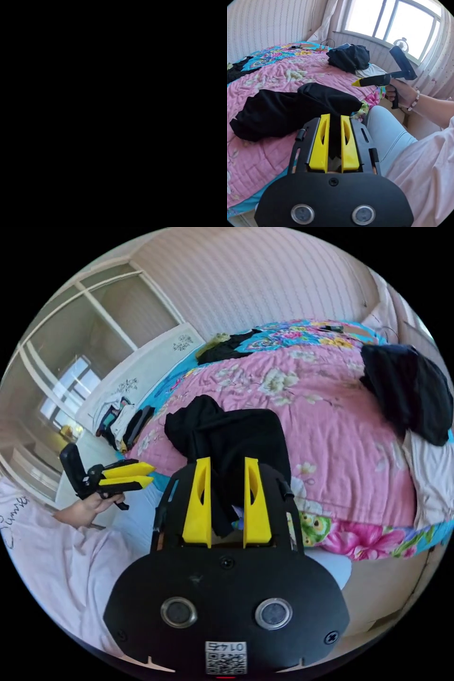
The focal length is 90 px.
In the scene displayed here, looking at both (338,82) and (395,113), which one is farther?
(395,113)

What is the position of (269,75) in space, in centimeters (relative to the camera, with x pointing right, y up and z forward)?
(-57.8, 31.4, 50.6)

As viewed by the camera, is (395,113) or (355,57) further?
(395,113)

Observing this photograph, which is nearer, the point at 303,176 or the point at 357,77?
the point at 303,176

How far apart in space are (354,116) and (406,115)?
1873mm

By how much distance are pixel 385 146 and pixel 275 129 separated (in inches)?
17.52

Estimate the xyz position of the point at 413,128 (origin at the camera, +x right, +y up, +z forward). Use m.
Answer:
(1.296, -0.254, 1.178)

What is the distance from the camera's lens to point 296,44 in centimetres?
133.1

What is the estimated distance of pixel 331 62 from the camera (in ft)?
2.56

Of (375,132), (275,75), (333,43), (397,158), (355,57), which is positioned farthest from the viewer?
(333,43)

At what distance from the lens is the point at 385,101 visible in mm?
1795

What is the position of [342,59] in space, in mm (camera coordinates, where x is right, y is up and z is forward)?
(21, 489, 688)

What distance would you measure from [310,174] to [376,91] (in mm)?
756

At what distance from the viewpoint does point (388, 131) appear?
0.36 m

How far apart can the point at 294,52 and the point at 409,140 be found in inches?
59.12

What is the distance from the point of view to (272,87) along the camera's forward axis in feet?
1.45

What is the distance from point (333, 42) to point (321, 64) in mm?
1872

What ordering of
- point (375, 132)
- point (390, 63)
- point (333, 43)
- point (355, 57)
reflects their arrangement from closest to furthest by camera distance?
1. point (375, 132)
2. point (355, 57)
3. point (390, 63)
4. point (333, 43)

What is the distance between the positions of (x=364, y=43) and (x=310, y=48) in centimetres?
119.5

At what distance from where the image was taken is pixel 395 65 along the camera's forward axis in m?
1.37

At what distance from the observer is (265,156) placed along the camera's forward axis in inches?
8.71

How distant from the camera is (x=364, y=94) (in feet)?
1.96

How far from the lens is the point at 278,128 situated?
261 millimetres
